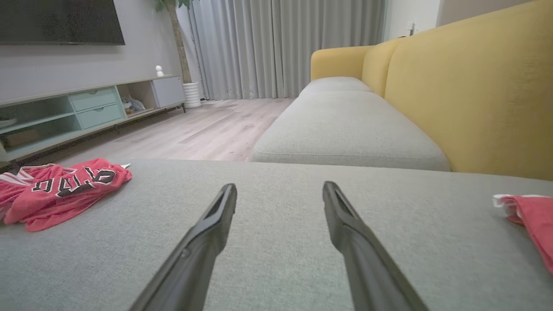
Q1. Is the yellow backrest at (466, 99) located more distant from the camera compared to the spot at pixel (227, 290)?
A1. Yep.

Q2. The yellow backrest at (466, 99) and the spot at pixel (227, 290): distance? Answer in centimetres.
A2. 70

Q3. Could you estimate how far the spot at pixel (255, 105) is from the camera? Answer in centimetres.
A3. 320

